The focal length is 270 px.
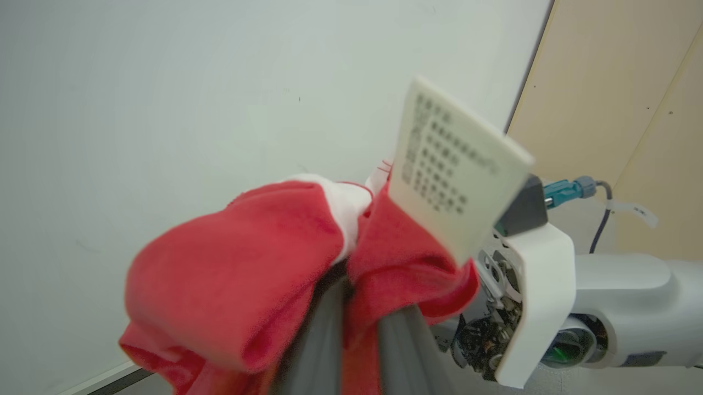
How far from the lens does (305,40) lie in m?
0.538

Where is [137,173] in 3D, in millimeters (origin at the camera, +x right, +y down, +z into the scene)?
(-353, -59, 432)

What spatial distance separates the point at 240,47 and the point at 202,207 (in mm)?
307

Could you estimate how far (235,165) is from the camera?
0.549m

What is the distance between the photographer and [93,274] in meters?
0.442

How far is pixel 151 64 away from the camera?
0.388 meters

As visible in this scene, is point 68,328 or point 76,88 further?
point 68,328

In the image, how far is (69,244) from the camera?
0.402 meters

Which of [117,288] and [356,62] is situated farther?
[356,62]

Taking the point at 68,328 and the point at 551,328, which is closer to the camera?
the point at 551,328

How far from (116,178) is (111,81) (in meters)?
0.145

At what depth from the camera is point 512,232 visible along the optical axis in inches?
5.79

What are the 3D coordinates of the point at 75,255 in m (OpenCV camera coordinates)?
(-0.447, 0.077, 0.413)

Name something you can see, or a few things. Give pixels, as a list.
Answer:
- red cloth [230, 290]

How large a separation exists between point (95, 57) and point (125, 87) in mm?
48

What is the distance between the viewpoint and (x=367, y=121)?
0.702 m

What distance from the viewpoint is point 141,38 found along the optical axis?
36.9 centimetres

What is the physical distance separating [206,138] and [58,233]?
0.266 meters
